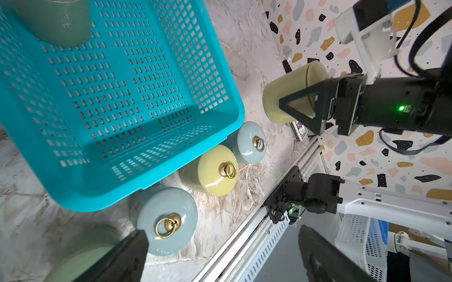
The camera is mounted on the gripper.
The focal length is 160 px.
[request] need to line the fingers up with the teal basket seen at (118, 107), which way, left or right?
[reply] Left.
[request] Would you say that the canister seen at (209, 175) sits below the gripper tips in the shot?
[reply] No.
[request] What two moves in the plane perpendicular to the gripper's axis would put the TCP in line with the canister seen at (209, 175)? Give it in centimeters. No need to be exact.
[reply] Left by 2cm, down by 6cm.
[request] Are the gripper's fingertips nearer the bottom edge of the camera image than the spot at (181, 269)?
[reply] No.
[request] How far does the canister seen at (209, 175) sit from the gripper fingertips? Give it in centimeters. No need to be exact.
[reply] 15cm.
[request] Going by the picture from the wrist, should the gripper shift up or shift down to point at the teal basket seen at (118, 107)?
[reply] Up.
